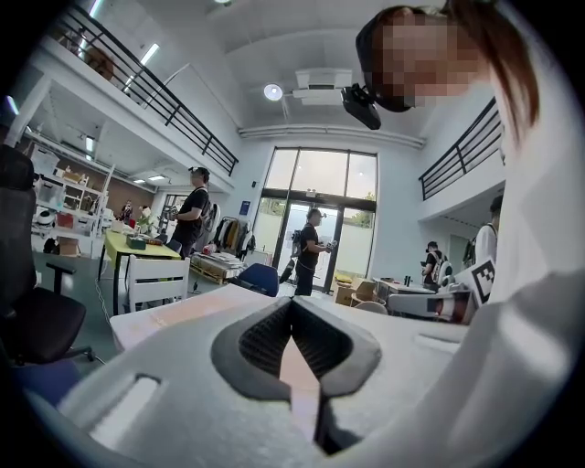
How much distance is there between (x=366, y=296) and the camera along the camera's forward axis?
2414 millimetres

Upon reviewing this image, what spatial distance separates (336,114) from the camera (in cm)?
363.7

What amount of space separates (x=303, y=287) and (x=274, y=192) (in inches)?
123.62

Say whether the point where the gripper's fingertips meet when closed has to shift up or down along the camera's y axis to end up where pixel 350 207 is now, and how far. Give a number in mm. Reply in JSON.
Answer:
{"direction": "up", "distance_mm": 715}

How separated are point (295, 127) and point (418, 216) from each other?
444.0cm

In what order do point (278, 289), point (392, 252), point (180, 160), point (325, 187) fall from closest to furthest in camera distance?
point (278, 289) < point (180, 160) < point (392, 252) < point (325, 187)

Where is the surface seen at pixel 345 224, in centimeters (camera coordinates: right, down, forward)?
(148.8, -17.4, 371.9)

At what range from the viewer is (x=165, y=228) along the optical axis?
4.830m

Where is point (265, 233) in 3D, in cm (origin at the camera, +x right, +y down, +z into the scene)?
(-80.0, 8.9, 412.4)

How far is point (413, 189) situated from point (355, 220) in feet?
6.583

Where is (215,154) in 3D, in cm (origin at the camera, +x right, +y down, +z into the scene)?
(-232.1, -232.4, 355.0)

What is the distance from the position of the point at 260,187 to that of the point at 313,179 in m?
1.657

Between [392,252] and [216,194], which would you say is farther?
[216,194]

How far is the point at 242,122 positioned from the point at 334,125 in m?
3.226

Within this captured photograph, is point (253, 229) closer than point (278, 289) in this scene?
No

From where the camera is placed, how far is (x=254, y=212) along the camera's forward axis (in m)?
4.158

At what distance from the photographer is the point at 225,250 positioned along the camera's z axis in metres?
3.633

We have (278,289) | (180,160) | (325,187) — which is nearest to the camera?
(278,289)

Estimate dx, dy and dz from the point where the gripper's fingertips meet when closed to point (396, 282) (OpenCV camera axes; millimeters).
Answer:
(1958, 936, 2037)

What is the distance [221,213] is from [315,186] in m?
3.162

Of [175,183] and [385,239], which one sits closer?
[385,239]

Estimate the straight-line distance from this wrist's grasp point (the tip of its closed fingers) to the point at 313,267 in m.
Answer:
1.963

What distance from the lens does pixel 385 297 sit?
205.9cm

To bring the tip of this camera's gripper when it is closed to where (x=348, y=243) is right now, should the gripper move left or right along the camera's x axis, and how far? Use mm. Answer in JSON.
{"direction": "right", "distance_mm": 1551}

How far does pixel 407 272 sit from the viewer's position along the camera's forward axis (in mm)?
2873

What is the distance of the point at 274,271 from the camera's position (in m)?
1.404

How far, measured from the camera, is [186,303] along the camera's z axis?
0.460 m
